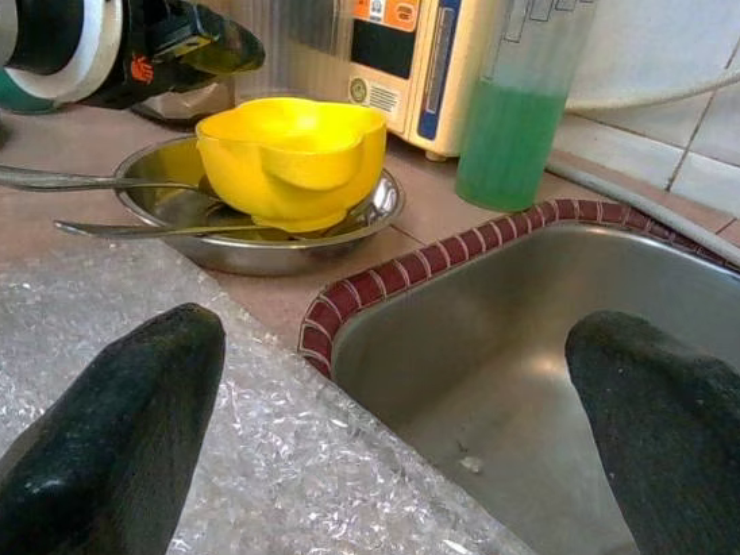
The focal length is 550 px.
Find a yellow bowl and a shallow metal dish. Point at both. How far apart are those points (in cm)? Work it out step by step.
Yellow bowl: at (291, 155), depth ≈ 24.8 cm
Shallow metal dish: at (362, 214), depth ≈ 32.6 cm
Difference across the image ≈ 3.8 cm
Depth difference = 32.6 - 24.8 = 7.8 cm
Straight-line distance = √(difference across the image² + depth difference²) = √(3.8² + 7.8²) = 8.7 cm
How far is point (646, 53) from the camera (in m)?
0.445
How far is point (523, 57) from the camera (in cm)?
33.4
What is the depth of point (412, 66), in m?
0.401
